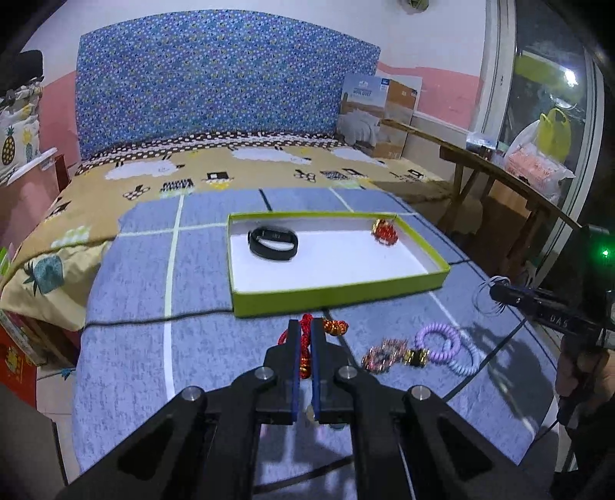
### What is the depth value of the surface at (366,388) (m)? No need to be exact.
0.07 meters from the camera.

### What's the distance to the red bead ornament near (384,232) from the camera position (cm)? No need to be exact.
It's roughly 36 centimeters from the lens.

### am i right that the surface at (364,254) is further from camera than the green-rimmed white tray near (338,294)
Yes

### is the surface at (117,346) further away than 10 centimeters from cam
Yes

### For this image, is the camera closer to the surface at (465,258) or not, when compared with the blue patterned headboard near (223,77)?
Yes

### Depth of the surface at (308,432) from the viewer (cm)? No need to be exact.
Maybe 14 centimeters.

